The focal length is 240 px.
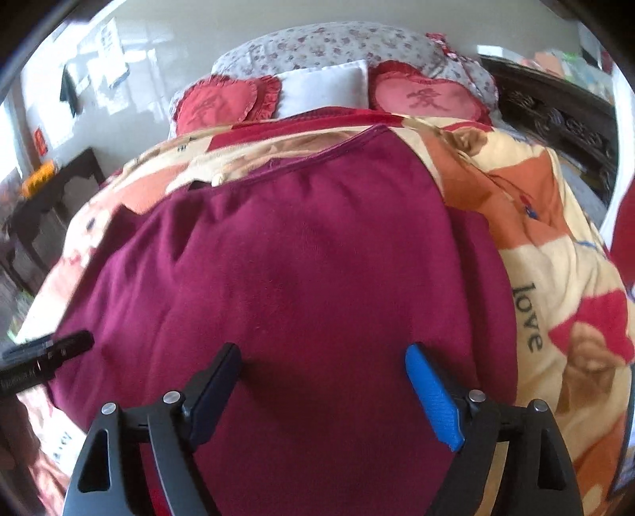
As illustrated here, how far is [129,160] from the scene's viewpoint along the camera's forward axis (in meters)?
1.074

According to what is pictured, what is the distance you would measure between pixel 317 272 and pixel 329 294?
0.052 feet

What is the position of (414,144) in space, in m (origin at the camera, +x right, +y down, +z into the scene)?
(0.110, -0.158, 0.234)

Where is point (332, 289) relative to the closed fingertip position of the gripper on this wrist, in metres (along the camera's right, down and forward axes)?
(0.006, -0.033, 0.007)

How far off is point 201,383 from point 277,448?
49 millimetres

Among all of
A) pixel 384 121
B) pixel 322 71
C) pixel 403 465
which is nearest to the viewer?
pixel 403 465

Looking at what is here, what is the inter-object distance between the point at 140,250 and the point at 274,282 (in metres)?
0.147

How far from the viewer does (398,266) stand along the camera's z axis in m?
0.137

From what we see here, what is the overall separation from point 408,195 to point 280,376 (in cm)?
14.2

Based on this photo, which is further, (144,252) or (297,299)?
(144,252)

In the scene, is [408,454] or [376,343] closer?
[408,454]

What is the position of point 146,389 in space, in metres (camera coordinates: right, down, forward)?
(-0.106, 0.066, 0.114)

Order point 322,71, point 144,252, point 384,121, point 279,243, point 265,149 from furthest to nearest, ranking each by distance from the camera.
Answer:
point 322,71, point 384,121, point 265,149, point 144,252, point 279,243

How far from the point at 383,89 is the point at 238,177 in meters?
0.704

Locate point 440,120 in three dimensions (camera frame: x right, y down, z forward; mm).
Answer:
(258, -344, 393)

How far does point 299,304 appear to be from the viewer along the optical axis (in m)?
0.134

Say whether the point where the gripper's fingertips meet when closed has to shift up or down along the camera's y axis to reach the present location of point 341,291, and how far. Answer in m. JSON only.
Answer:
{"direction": "up", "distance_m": 0.032}

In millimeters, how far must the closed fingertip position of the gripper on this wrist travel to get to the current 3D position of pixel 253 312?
43

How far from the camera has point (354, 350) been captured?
0.383 ft

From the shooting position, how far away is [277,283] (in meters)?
0.142

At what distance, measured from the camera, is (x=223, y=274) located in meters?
0.150

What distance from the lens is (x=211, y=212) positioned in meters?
0.194

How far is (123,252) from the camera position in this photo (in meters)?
0.188

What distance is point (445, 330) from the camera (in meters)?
0.111

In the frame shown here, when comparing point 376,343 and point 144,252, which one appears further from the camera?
point 144,252

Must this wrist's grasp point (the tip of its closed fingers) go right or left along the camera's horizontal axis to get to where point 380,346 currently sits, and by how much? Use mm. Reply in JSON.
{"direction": "right", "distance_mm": 29}

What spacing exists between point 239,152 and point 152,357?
0.844ft
